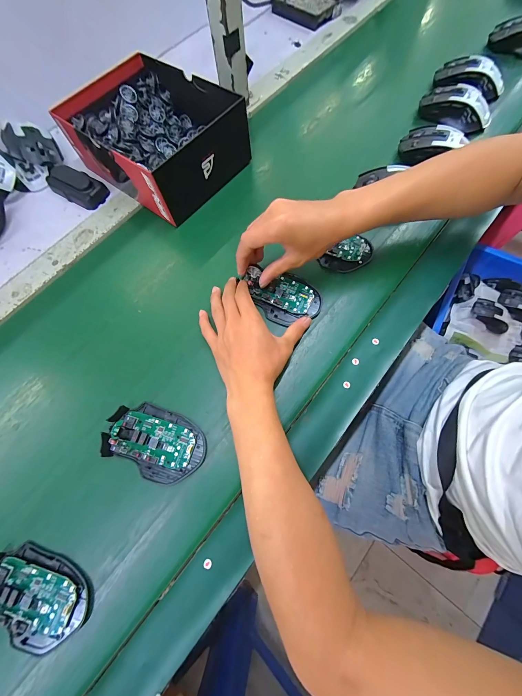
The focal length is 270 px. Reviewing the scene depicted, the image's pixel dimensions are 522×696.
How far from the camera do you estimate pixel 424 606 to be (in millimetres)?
822

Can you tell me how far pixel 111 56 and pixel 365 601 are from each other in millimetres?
1631

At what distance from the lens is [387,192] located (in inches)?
12.07

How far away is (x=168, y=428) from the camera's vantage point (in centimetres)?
31.8

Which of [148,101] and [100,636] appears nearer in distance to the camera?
[100,636]

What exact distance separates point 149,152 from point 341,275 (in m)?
0.384

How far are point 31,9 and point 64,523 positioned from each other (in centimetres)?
101.1

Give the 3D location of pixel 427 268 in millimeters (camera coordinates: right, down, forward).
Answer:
(235, -113, 387)

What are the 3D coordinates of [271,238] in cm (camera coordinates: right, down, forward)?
(1.2, -11.8, 29.4)

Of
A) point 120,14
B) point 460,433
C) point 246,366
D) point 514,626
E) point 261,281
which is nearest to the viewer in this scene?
point 246,366

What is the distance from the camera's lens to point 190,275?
0.399m

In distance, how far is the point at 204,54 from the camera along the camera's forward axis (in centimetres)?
58.8

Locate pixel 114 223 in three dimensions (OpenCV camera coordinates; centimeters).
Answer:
(-23.6, -20.0, 44.0)

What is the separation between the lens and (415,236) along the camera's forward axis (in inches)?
15.64

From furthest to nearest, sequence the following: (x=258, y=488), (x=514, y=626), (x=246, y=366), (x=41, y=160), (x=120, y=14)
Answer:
1. (x=514, y=626)
2. (x=120, y=14)
3. (x=41, y=160)
4. (x=246, y=366)
5. (x=258, y=488)

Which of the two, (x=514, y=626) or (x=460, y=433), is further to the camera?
(x=514, y=626)

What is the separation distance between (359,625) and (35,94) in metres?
1.220

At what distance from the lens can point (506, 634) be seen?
766 millimetres

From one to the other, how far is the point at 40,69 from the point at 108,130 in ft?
1.658

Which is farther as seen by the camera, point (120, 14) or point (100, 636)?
point (120, 14)

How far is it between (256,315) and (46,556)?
0.336 meters

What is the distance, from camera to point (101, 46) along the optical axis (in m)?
0.653

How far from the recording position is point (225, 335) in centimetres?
32.2
